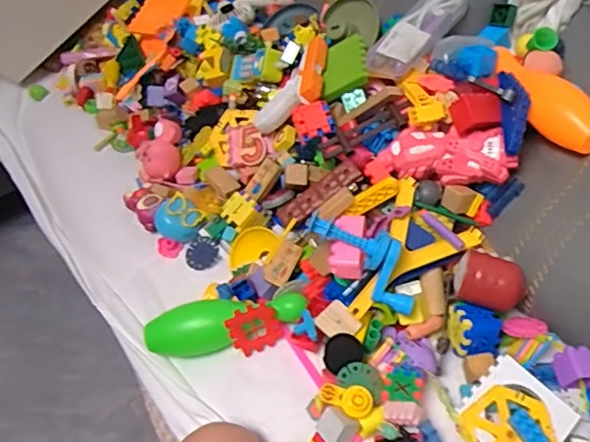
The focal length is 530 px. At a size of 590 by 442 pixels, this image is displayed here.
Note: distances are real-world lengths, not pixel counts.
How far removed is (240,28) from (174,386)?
59.7cm

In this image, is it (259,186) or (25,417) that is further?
(25,417)

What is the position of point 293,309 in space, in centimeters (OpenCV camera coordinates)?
(0.0, 11.2, 68.7)

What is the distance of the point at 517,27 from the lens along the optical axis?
767 millimetres

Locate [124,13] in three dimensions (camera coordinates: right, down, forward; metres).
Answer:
(-0.354, -0.434, 1.121)

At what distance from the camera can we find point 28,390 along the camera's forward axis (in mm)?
1181

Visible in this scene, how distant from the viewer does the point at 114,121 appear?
103.2cm

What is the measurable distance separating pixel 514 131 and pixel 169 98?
587mm

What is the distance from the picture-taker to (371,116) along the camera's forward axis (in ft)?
2.353

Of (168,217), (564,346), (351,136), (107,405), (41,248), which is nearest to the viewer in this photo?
(564,346)

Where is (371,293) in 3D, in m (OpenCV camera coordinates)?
(0.092, 0.086, 0.635)

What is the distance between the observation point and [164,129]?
88.1 cm

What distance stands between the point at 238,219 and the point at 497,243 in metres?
0.352

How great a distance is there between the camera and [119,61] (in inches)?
44.03

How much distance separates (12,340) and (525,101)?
120.5 centimetres

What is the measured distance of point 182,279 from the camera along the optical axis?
800 mm

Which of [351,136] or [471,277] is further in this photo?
[351,136]

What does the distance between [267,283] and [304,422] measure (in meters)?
0.186

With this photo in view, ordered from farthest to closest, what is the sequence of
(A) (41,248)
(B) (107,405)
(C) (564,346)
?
(A) (41,248) > (B) (107,405) > (C) (564,346)

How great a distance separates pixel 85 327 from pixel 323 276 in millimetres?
778

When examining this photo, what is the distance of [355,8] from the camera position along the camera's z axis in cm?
79.4

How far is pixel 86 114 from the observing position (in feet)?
3.620

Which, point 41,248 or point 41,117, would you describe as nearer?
point 41,117
